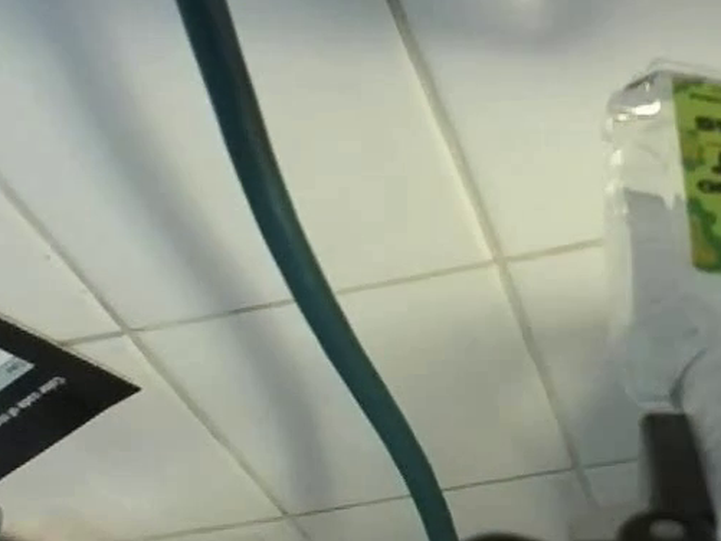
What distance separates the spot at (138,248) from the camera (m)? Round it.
0.30
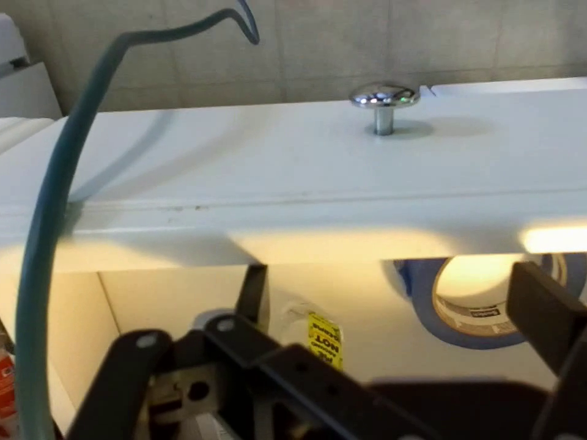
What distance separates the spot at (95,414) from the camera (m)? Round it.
0.09
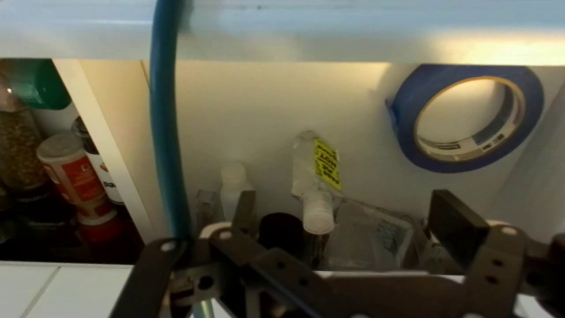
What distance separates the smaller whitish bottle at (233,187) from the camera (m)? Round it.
0.31
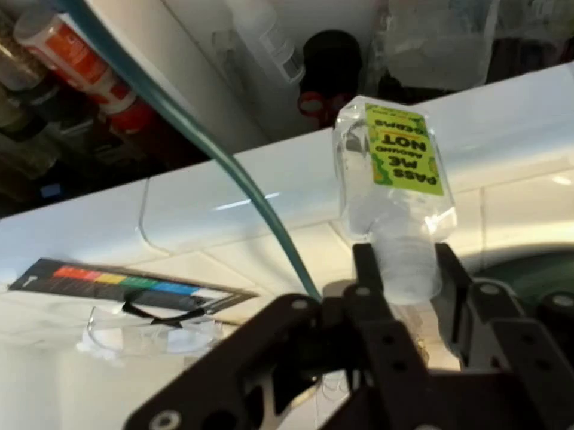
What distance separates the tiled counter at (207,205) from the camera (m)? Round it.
0.32
